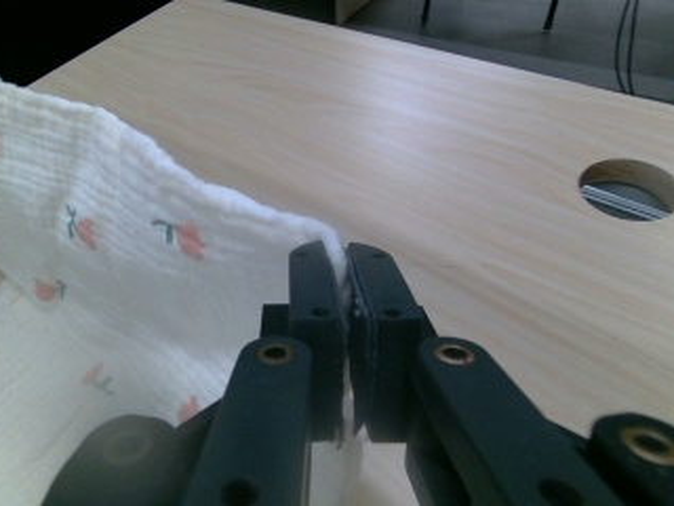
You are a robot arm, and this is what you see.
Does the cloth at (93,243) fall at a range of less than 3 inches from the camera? No.
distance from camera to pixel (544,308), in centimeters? 23.1 centimeters, roughly.
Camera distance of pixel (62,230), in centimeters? I'd say 20.2 centimeters.
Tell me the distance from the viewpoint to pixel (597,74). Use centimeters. Estimated at 145.2 centimeters.
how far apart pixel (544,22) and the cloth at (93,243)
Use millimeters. I'd say 1884 millimeters.
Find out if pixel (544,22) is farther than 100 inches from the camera No.
